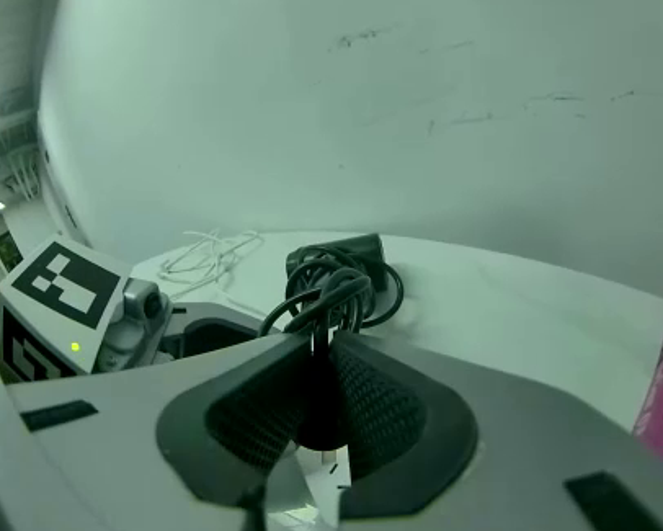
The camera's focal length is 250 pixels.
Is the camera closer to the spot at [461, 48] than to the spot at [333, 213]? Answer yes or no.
Yes.
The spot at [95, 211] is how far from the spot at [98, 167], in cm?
46.9
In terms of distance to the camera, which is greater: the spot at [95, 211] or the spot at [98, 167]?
spot at [95, 211]
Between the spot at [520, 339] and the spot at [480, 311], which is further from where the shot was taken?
spot at [480, 311]
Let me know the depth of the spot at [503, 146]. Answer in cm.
27.2
